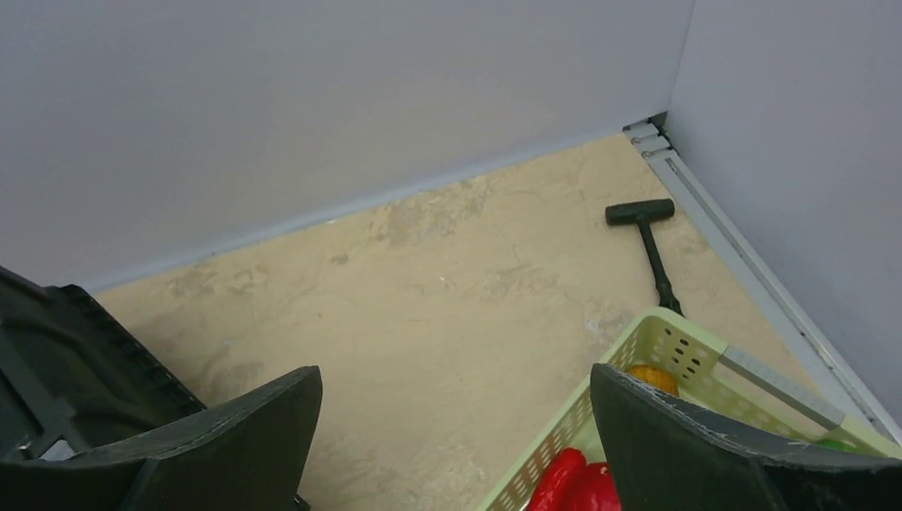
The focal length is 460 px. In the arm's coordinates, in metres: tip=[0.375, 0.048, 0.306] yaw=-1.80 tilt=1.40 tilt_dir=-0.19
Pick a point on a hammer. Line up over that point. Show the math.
Hammer: at (650, 240)
Going straight down, the gripper lands: below the image
Offset right in the image ≈ 0.160 m
Offset up in the image ≈ 0.259 m
Image right, in the arm's axes = (cos(yaw), sin(yaw)) = (cos(-1.80), sin(-1.80)) = (-0.227, -0.974)
Image up, in the arm's axes = (-sin(yaw), cos(yaw)) = (0.974, -0.227)
Move = offset right * image right + offset up * image up = 0.160 * (-0.227, -0.974) + 0.259 * (0.974, -0.227) = (0.216, -0.215) m
New position = tip + move = (0.375, 0.048) + (0.216, -0.215) = (0.591, -0.167) m
Distance to move = sqrt(0.216^2 + (-0.215)^2) = 0.305 m
Lined up before the move (within 0.02 m)? 0.305 >= 0.02, so no
